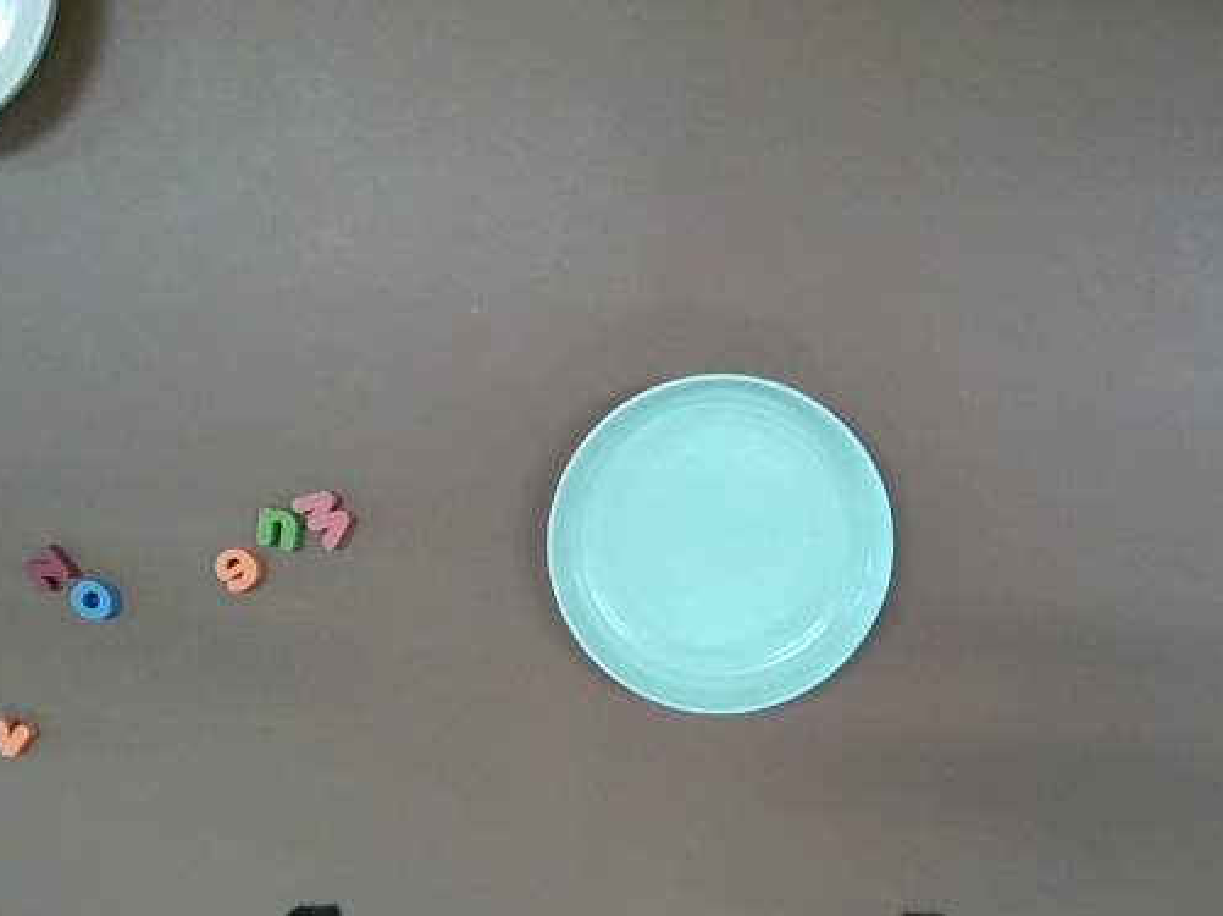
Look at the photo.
### Verify: width of the plate at (721, 514) > 10 centimetres? Return a boolean.
true

